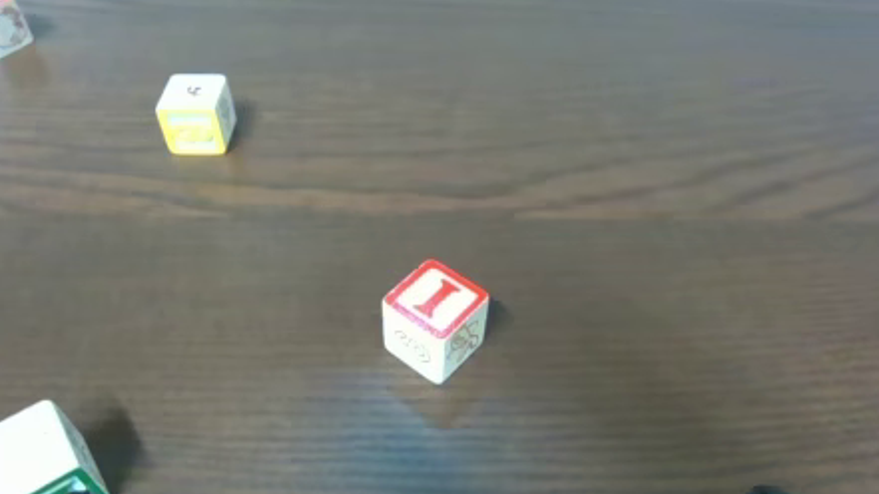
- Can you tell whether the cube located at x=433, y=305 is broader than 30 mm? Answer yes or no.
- yes
